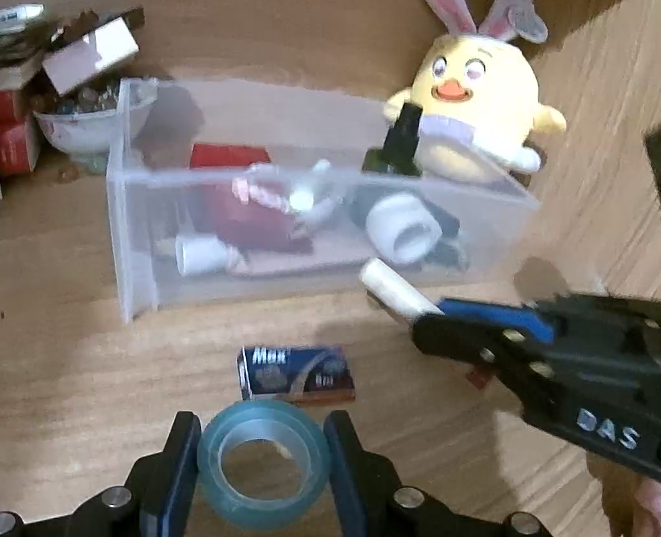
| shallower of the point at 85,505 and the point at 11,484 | point at 85,505 |
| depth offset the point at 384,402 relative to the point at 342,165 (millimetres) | -183 |
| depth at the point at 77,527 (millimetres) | 52 |
